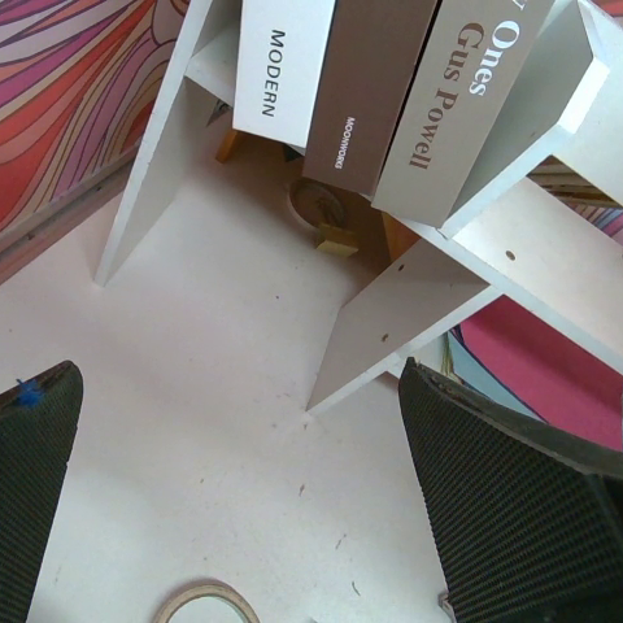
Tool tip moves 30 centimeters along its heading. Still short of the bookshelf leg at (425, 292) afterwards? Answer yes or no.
no
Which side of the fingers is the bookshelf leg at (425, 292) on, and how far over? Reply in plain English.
With respect to the gripper tips, the lateral displacement of the bookshelf leg at (425, 292) is 15.0 centimeters to the right.
